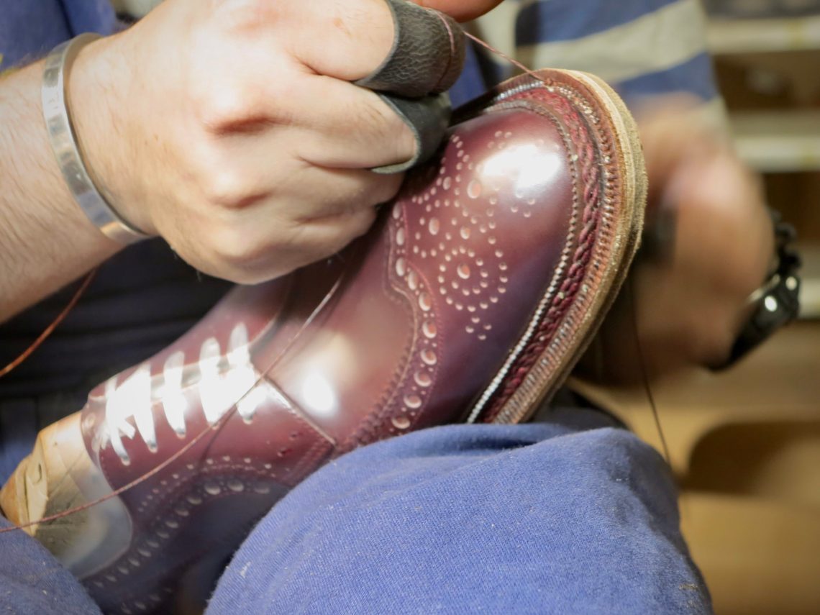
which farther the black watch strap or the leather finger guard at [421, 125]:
the black watch strap
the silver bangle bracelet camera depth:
327 millimeters
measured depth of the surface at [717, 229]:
404 millimeters
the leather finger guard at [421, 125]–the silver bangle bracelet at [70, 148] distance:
113 millimeters
